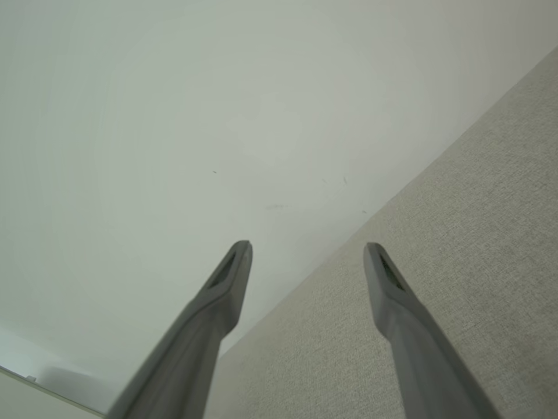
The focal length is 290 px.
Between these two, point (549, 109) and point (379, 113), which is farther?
point (379, 113)

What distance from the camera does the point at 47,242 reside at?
33.00 inches

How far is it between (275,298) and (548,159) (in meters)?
0.726

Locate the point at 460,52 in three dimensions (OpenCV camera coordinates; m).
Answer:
(0.340, -0.297, 0.493)

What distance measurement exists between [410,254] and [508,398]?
148mm

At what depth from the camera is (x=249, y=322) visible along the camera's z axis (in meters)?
0.873

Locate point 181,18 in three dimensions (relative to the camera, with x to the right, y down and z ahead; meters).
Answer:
(-0.183, -0.357, 0.547)

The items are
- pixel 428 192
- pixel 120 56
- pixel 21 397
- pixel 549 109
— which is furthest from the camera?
pixel 21 397

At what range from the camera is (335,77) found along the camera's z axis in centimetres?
54.8

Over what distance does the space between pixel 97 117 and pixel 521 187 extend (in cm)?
76.6

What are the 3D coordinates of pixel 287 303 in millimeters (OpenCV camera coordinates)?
(14, 152, 462)

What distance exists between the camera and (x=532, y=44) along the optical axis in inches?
18.36

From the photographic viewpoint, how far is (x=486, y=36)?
0.475 meters

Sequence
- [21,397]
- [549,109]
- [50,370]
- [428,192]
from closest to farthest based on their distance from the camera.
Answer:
[549,109] → [428,192] → [21,397] → [50,370]

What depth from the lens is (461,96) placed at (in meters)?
0.526

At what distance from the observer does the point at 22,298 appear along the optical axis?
0.953 m

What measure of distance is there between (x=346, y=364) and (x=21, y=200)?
91.3 centimetres

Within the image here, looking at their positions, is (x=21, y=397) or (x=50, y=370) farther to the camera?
(x=50, y=370)

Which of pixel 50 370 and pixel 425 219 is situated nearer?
pixel 425 219

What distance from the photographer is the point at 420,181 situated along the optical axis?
35.8cm

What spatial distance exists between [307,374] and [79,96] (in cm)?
70.7

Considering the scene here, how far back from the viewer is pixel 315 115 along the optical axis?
1.919 ft

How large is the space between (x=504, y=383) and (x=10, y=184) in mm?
1027
